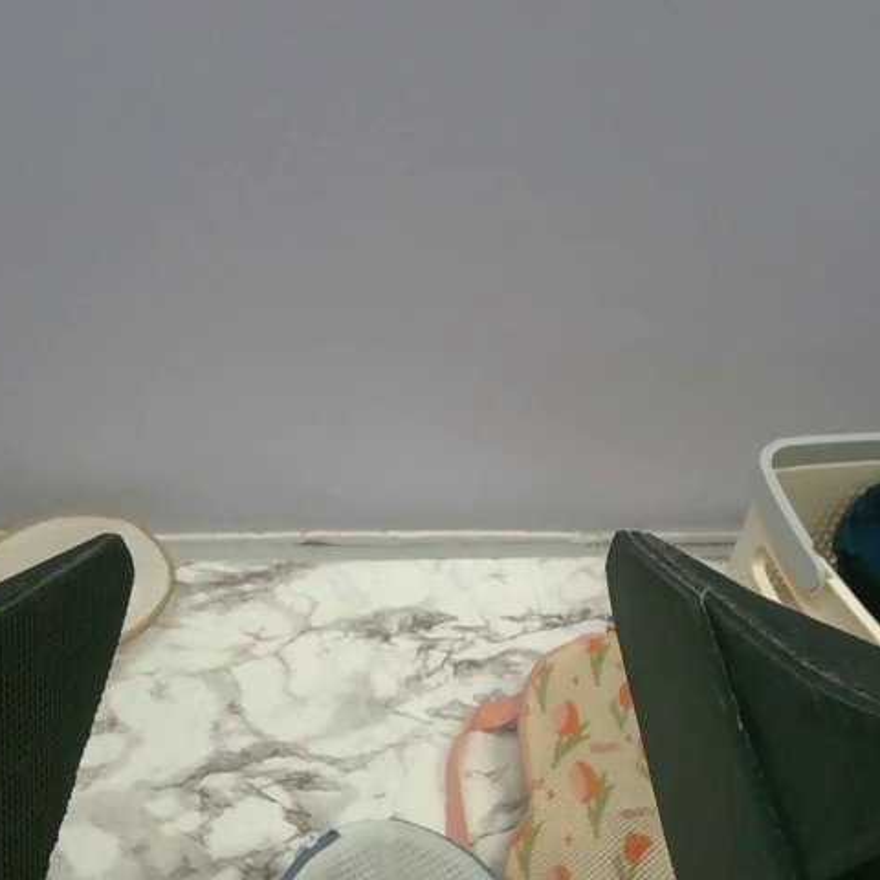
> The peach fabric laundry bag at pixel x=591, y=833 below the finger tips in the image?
yes
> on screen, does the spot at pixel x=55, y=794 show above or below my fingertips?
below
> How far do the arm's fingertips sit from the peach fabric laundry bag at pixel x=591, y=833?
44.6 centimetres
